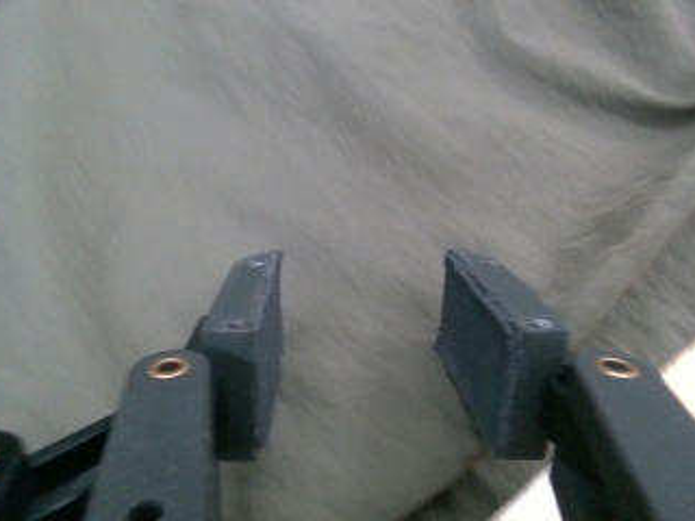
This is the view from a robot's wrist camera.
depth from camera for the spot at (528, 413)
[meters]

0.073 m.

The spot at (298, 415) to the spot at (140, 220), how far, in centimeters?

Best guess: 7.1 cm.

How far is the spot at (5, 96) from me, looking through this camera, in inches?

I'd say 6.1 in.

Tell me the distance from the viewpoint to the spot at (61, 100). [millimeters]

I'd estimate 155 mm.

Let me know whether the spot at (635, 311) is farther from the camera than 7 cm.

yep

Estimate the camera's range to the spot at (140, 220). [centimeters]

About 12.9 cm.

